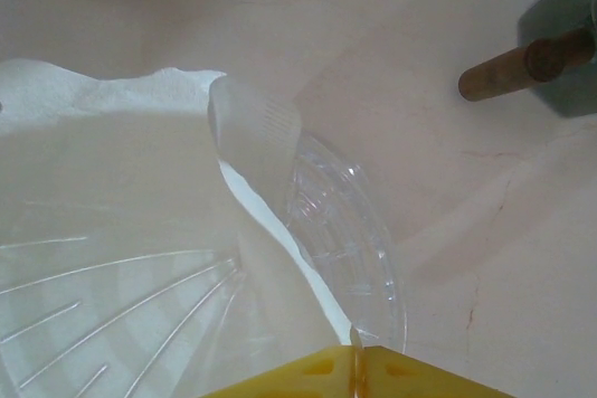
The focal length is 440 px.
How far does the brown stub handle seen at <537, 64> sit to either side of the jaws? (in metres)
The side-to-side move that centers the gripper on the brown stub handle seen at <537, 64> is 0.076 metres right.

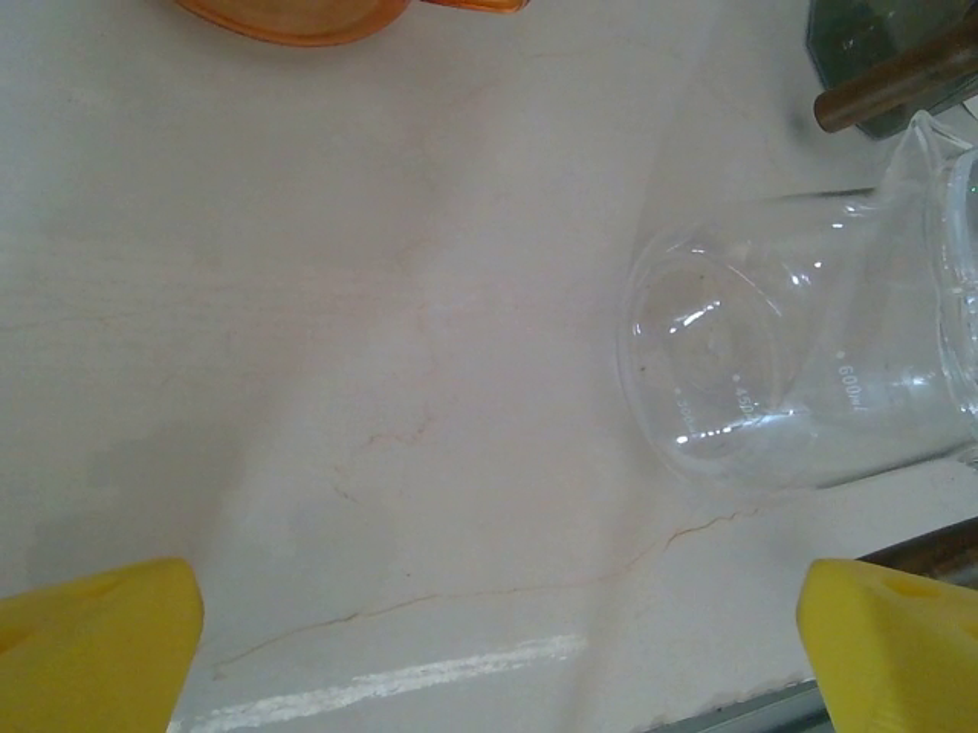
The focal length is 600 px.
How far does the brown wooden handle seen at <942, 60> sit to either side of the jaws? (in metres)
The side-to-side move that centers the gripper on the brown wooden handle seen at <942, 60> is 0.177 metres right.

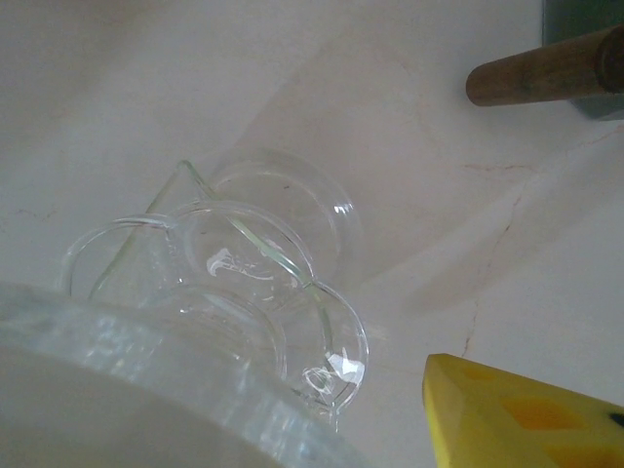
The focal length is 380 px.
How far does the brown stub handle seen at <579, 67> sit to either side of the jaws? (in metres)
The side-to-side move that centers the gripper on the brown stub handle seen at <579, 67> is 0.080 metres right.

